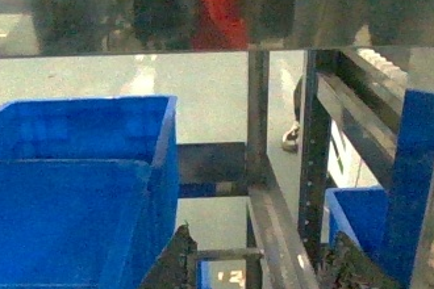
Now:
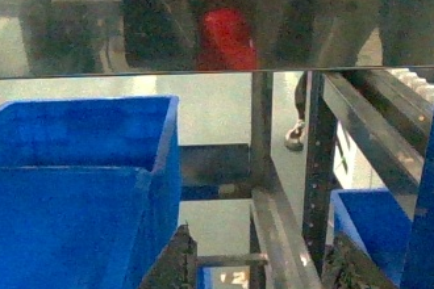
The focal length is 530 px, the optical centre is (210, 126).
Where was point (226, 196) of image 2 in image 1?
[223, 193]
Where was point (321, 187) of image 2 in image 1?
[316, 185]
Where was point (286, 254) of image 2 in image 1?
[282, 250]
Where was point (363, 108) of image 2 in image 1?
[356, 106]
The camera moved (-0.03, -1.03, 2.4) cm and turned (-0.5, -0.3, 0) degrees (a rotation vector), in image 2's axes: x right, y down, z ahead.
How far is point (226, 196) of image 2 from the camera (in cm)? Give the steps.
Match in image 1: (223, 193)
Lens distortion: small
Without the rotation = (223, 193) rotated by (0.5, 0.3, 0) degrees = (226, 188)
Parallax in y = 188 - 196 = -8 px, too small to triangulate
Depth: about 101.7 cm
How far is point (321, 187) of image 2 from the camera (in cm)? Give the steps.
Match in image 1: (316, 185)
Lens distortion: small
Without the rotation = (316, 185) rotated by (0.5, 0.3, 0) degrees = (319, 180)
Parallax in y = 180 - 187 = -7 px, too small to triangulate
Depth: about 100.2 cm
